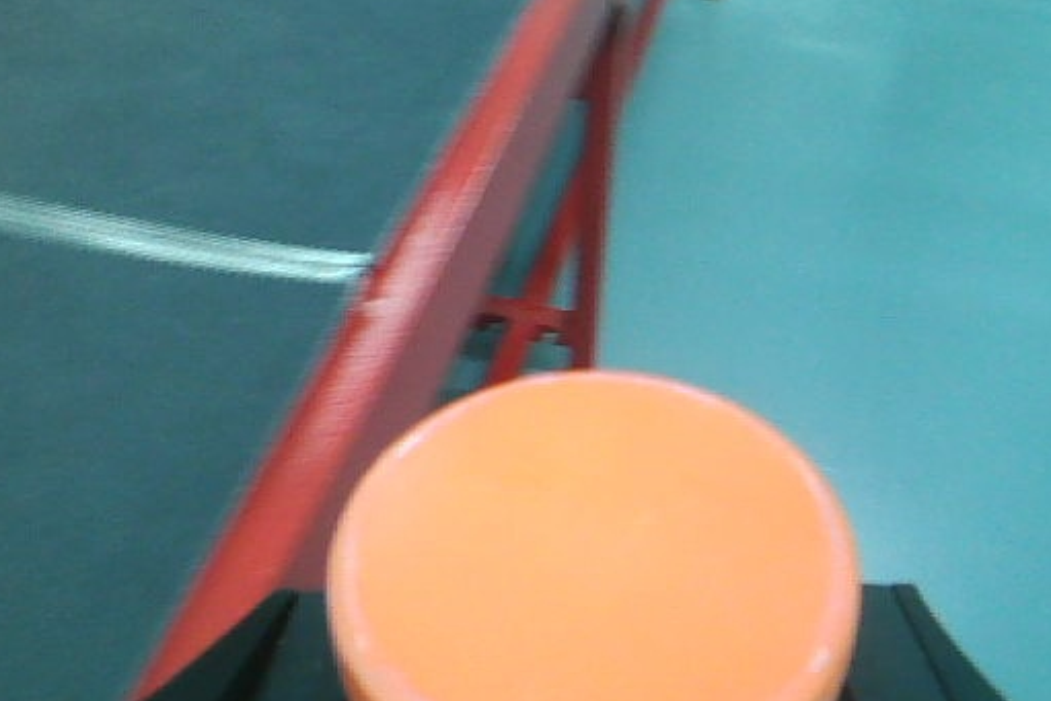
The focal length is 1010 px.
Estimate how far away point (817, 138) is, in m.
2.13
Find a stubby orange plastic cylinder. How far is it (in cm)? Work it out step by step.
Location: (593, 588)
Opposite edges: (334, 637), (852, 637)
Size in the image = 852 - 334 = 518 px
True size ~ 4.6 cm
Distance from the camera = focal length * true size / size in the image = 1010 * 4.6 / 518 = 9.0 cm
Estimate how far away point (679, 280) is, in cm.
184.2
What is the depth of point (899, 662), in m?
0.10
